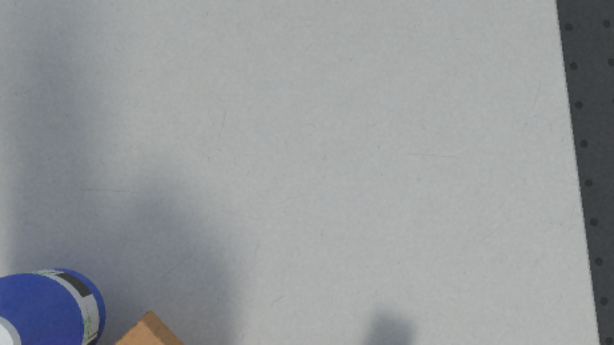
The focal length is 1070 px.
Q: In terms of distance from the camera, does the bottle seen at <24, 331> exceed point <296, 277>?
A: no
Q: what is distance between point <176, 240> and the bottle seen at <24, 331>
Reply in plain English.
A: Best guess: 8.3 inches.
Q: Give me the range from the camera to point <176, 240>. Reply in plain English.
A: It's roughly 27.1 inches from the lens.
Q: how far away is point <21, 344> from point <481, 257>
Reply in plain English.
A: Estimated: 13.2 inches.
Q: Depth of point <481, 257> from the viewer? Reply in plain English.
A: I'd estimate 27.7 inches.
